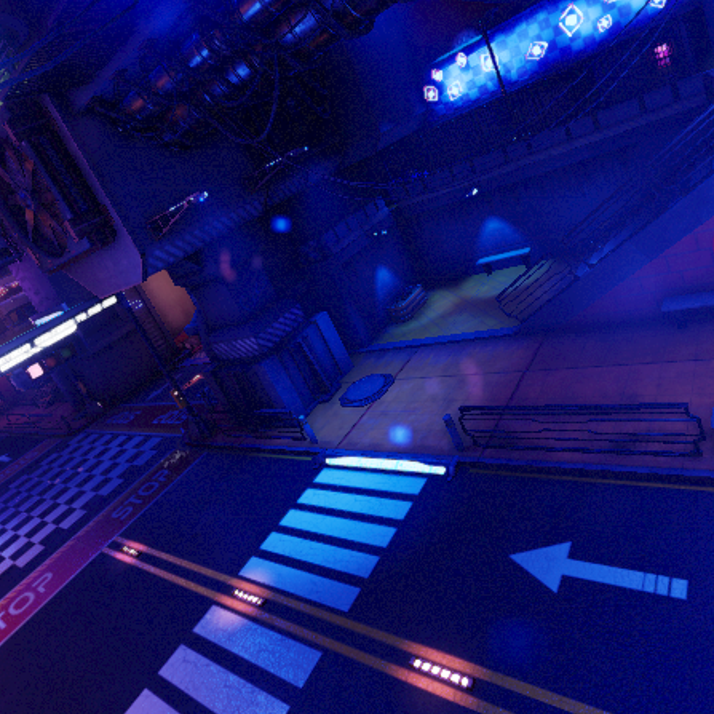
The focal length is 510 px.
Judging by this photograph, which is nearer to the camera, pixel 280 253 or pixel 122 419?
pixel 280 253

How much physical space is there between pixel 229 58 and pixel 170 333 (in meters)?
28.6

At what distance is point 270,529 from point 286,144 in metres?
14.4

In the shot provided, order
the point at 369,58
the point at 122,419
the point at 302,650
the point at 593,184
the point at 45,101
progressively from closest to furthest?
the point at 302,650 < the point at 45,101 < the point at 593,184 < the point at 369,58 < the point at 122,419

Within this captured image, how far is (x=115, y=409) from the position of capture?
32224mm

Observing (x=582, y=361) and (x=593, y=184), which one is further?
(x=593, y=184)

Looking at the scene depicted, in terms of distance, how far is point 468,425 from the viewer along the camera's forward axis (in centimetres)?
1458

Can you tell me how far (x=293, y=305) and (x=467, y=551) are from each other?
11.7 m

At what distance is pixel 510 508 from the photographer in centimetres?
1166

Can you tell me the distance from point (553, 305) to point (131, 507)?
54.8 ft

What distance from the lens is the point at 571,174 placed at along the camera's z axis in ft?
65.8

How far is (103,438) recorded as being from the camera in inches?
1110

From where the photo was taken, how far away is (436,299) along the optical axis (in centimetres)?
2407

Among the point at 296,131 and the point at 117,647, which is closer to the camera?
the point at 117,647

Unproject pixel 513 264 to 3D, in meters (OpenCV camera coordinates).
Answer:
(7.09, -4.34, 23.46)

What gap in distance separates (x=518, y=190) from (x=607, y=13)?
29.0 feet

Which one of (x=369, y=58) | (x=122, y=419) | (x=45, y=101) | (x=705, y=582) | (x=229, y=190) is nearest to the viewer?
(x=705, y=582)

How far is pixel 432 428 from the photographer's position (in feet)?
49.9

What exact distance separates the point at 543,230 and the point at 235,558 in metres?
17.4

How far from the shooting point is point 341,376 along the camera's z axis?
21006 mm

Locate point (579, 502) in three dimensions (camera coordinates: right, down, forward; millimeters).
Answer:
(4525, 2919, 11047)

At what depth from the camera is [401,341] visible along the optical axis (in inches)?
844

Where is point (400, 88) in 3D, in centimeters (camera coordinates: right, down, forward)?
(222, -1414, 2581)
